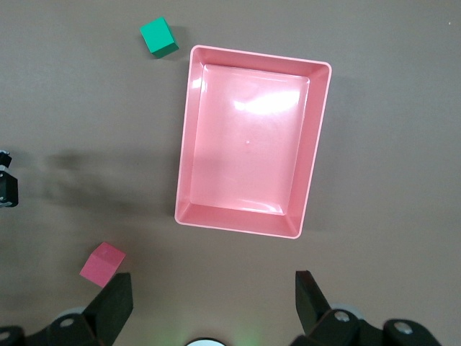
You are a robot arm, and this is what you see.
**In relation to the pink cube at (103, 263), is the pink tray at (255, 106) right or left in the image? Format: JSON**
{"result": "right"}

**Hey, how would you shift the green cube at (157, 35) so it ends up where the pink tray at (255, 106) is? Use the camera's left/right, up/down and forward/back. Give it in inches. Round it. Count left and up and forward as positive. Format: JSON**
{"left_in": -7, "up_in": -5, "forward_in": 3}

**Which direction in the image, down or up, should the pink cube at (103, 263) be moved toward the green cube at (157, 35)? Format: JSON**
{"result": "up"}

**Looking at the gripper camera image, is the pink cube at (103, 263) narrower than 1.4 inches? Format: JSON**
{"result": false}

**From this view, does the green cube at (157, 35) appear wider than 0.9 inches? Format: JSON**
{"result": true}

